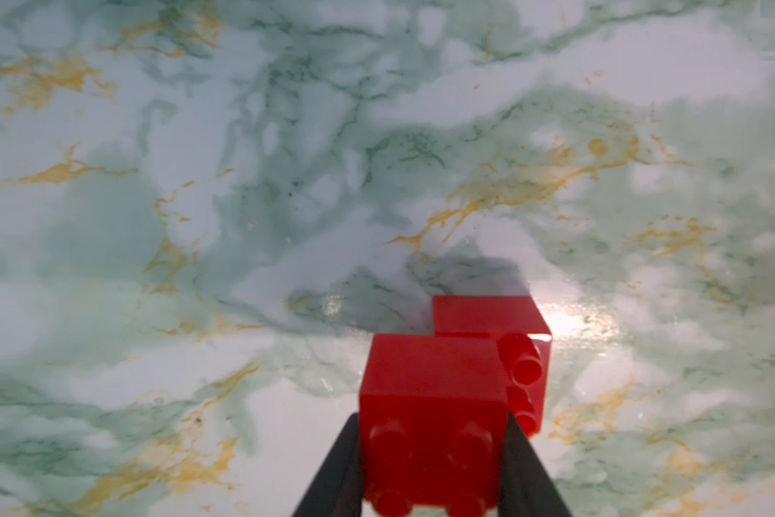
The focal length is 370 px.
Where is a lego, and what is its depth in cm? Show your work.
Position in the image: (433, 402)
Edge pixels: (360, 426), (504, 432)
Size in pixels = sqrt((504 - 360)^2 + (432 - 426)^2) = 144 px
True size: about 3.0 cm
Distance from the camera = focal length * true size / size in pixels = 370 * 3.0 / 144 = 7.7 cm
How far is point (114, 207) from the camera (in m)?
0.110
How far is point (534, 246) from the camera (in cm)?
11.4
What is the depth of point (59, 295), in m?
0.117
